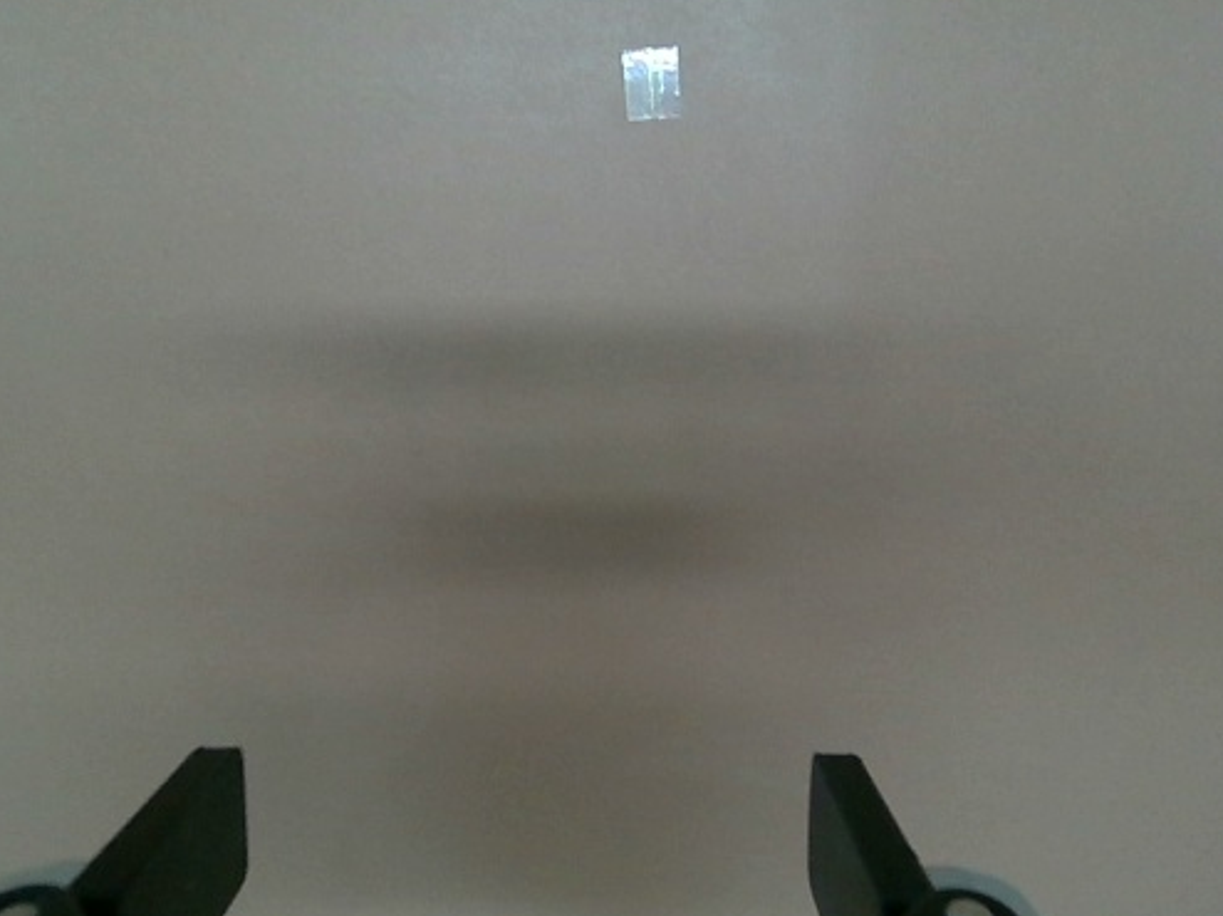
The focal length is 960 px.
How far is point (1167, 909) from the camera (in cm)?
52.4
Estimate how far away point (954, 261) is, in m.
0.437
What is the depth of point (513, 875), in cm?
52.3
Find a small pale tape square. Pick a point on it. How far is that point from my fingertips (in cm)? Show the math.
Where the fingertips would meet: at (531, 772), depth ≈ 16.4 cm
Small pale tape square: at (647, 85), depth ≈ 41.8 cm
Ahead = object depth - fingertip depth = 41.8 - 16.4 = 25.4 cm
Right of the fingertips ≈ 3.5 cm
Down from the fingertips ≈ -20.4 cm
Straight-line distance = √(ahead² + right² + down²) = √(25.4² + 3.5² + (-20.4)²) = 32.8 cm
